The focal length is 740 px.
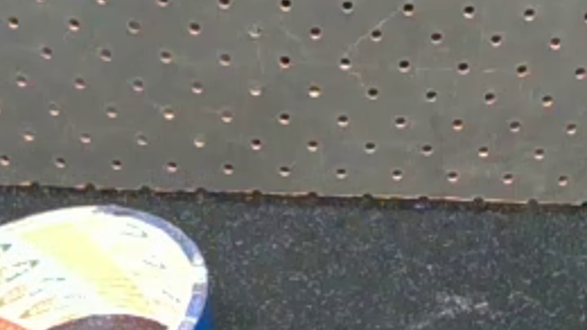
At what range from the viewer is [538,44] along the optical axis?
12.04 inches

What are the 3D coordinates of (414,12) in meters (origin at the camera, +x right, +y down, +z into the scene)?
(0.051, -0.064, 0.305)

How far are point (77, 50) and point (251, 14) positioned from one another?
0.077 m

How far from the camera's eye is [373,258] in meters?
0.315

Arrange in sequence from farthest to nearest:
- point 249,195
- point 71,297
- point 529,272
1. point 249,195
2. point 529,272
3. point 71,297

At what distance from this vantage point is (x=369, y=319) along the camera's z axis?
286 mm

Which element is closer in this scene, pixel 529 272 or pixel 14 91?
pixel 529 272

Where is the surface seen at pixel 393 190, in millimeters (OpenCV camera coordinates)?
(47, 12, 341)

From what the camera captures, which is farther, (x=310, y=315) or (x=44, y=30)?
(x=44, y=30)

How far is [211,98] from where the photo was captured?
33.0 cm

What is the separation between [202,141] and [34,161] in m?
0.078

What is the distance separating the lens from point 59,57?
32.8 cm

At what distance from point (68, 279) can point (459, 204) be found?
17.3 cm

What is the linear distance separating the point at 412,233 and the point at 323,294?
5.4 cm

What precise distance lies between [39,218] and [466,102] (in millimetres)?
179

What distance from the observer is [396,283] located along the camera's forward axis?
0.302 metres

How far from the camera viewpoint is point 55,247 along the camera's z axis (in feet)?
0.844

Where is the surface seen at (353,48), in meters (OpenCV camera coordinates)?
(0.026, -0.050, 0.314)

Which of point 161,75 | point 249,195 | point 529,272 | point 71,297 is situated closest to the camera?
point 71,297

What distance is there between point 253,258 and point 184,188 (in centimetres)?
5.6

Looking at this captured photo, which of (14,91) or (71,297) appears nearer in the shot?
(71,297)

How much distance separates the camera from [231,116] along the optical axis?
332mm

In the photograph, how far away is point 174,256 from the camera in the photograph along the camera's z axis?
0.240 metres
